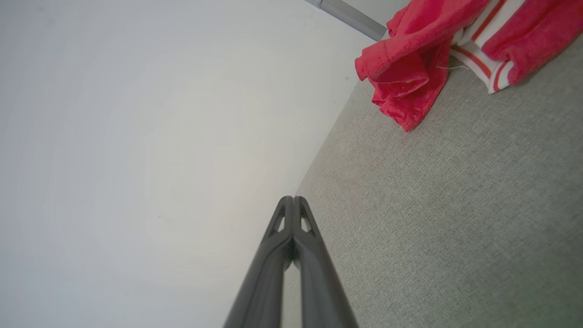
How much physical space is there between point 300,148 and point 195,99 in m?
0.316

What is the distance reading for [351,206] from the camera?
0.823ft

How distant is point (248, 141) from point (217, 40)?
0.258m

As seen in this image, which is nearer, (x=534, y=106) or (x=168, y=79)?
(x=534, y=106)

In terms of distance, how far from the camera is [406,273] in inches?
6.57

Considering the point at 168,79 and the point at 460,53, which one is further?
the point at 168,79

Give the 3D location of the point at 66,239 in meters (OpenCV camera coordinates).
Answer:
(-0.735, 0.192, 0.705)

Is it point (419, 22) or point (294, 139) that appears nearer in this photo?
point (419, 22)

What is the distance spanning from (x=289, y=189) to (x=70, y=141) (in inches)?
23.85

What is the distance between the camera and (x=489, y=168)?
13.6 centimetres

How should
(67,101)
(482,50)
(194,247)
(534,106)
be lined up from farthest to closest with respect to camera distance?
(194,247) → (67,101) → (482,50) → (534,106)

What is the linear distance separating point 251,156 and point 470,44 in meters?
0.571

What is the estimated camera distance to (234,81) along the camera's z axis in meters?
0.576

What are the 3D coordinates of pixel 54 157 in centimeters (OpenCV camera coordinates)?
(-62.3, -6.2, 56.7)

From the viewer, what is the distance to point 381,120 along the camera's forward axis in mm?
257

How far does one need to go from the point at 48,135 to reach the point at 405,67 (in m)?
0.793

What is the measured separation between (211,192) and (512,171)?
708 millimetres

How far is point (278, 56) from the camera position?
554 millimetres

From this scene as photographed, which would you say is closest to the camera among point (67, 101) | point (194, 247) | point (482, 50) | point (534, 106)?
point (534, 106)

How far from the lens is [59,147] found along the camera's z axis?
56.3 centimetres

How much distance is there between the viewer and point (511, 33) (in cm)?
14.2

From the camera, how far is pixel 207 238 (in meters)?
0.779

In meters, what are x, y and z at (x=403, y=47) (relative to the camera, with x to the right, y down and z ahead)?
(0.079, -0.094, 0.155)
